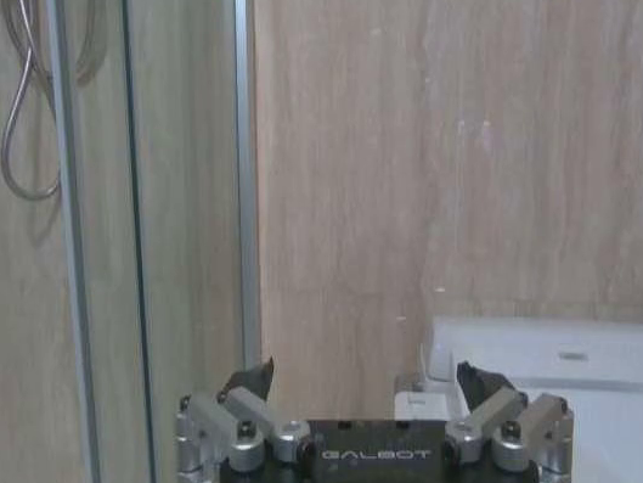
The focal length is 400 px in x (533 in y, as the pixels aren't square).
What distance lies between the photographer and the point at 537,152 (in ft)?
2.573

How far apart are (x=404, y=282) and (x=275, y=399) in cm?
37.1

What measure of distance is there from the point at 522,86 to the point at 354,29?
1.163ft

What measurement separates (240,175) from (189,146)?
4.26 inches

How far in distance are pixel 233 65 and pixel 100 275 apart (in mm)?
483

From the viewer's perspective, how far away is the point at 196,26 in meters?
0.804

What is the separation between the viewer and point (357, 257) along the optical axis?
87.3 centimetres

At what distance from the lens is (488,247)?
82.5cm

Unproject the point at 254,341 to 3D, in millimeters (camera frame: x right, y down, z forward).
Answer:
(-150, 170, 909)

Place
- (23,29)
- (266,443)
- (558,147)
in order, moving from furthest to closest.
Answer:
(23,29) > (558,147) > (266,443)

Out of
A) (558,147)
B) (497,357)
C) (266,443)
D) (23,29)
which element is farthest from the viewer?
(23,29)

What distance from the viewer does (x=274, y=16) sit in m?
0.847

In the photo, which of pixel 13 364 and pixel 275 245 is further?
pixel 13 364

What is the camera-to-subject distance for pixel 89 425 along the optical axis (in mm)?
532

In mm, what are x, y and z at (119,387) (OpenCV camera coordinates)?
(-481, 263, 979)

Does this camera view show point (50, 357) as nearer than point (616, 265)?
No

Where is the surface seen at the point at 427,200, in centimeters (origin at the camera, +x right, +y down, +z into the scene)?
(22.8, -6.7, 83.3)

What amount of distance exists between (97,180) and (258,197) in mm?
373

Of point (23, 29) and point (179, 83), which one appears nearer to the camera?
point (179, 83)

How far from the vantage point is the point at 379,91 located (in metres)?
0.823

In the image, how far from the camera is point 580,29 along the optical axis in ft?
2.446

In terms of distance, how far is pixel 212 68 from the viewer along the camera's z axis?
81.6 cm

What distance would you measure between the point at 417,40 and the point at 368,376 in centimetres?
55.7
